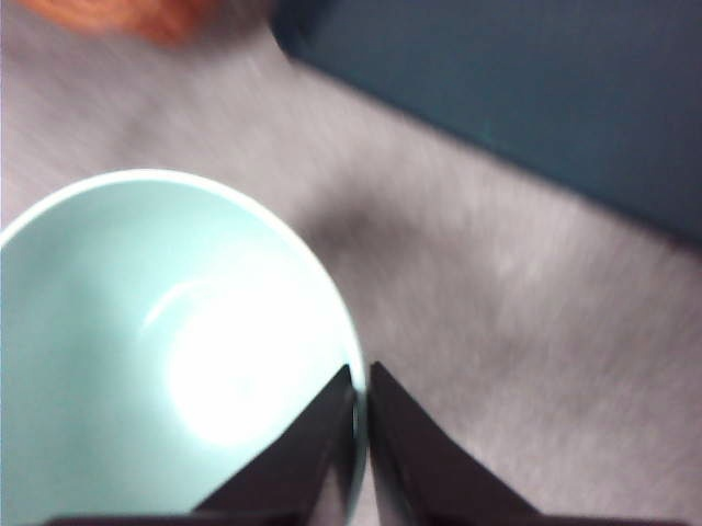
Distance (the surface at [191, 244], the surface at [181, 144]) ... 11.8 cm
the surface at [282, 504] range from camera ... 6.9 cm
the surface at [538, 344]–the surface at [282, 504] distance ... 15.3 cm
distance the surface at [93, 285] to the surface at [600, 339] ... 18.4 cm
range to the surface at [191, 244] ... 15.6 cm
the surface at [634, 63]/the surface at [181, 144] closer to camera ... the surface at [634, 63]
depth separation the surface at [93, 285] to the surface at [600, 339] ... 3.5 cm
